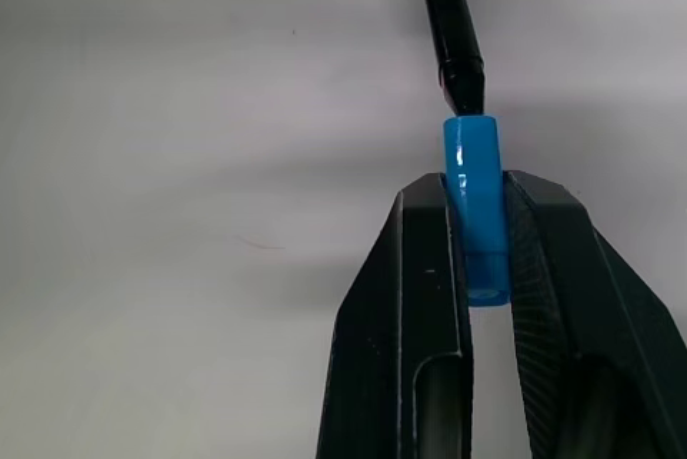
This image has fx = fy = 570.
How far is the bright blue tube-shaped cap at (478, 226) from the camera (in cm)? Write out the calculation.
Physical size ≈ 3.3 cm
Opposite edges: (469, 117), (485, 306)
Apparent size = √((485 − 469)² + (306 − 117)²) = 190 px
Distance = focal length × physical size ÷ apparent size = 570 × 3.3 ÷ 190 = 9.9 cm
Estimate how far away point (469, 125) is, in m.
0.102
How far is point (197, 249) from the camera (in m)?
0.172
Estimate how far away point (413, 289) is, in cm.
6.6
